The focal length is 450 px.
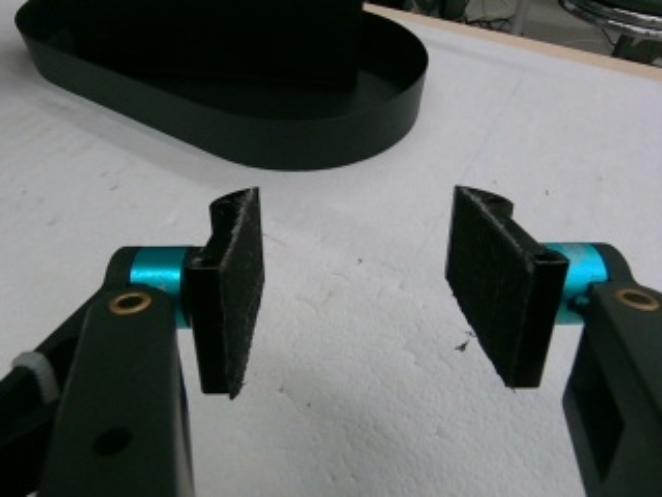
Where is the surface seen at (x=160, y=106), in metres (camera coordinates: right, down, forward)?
(-0.092, -0.077, 0.240)

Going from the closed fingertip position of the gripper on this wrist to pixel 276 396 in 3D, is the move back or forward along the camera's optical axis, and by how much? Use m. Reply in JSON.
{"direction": "forward", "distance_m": 0.038}

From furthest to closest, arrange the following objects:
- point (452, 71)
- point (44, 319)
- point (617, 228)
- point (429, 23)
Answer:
point (429, 23), point (452, 71), point (617, 228), point (44, 319)

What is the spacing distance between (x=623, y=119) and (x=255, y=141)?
0.228 metres

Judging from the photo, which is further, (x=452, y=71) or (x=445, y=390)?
(x=452, y=71)

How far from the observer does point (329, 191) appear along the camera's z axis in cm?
22.5

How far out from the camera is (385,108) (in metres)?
0.227

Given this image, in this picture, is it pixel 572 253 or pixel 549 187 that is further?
pixel 549 187

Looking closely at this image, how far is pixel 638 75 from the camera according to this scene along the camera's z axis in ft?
1.123

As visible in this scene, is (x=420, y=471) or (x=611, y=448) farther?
(x=420, y=471)

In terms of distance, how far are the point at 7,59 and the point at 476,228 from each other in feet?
1.221

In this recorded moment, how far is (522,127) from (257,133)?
0.523 ft

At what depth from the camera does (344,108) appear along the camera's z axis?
0.279 m

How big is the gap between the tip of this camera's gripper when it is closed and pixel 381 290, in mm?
72

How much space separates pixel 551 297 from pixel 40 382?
84mm

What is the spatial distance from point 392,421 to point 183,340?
0.079 meters

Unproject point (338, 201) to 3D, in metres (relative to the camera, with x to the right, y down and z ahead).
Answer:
(0.003, -0.023, 0.220)

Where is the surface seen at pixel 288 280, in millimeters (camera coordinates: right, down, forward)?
(-18, 13, 185)

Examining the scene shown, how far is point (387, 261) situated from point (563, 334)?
2.85 inches

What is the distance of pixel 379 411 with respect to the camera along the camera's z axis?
5.85 inches

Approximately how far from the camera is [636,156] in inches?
9.98

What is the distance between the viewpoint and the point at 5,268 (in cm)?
18.5

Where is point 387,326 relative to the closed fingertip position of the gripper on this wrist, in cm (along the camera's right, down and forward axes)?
(1.5, 2.3, 5.9)

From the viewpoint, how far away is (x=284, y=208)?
0.707 ft

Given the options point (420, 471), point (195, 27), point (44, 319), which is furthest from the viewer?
point (195, 27)

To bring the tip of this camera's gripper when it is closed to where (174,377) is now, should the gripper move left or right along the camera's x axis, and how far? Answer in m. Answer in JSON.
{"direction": "left", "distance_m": 0.027}

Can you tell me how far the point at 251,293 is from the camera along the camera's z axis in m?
0.098
